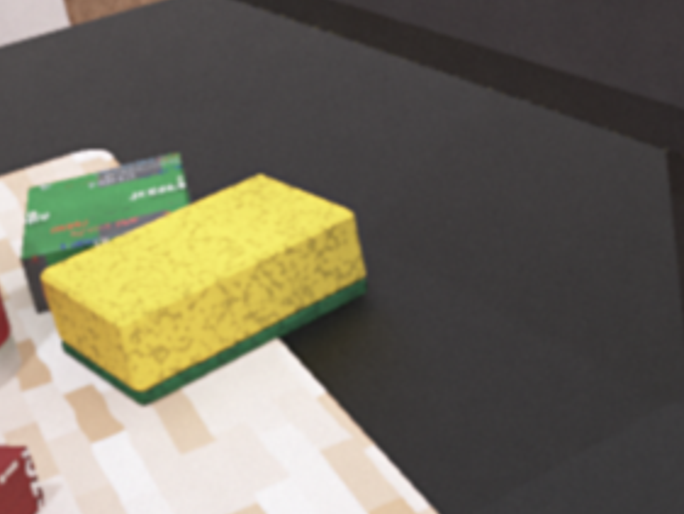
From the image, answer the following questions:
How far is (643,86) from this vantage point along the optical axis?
11.70 inches

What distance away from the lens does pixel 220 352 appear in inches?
21.87

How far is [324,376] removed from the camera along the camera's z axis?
0.54 m

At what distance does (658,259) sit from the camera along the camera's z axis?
0.57 meters

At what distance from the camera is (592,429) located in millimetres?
475

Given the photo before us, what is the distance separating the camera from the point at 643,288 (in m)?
0.55

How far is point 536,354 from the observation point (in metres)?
0.52
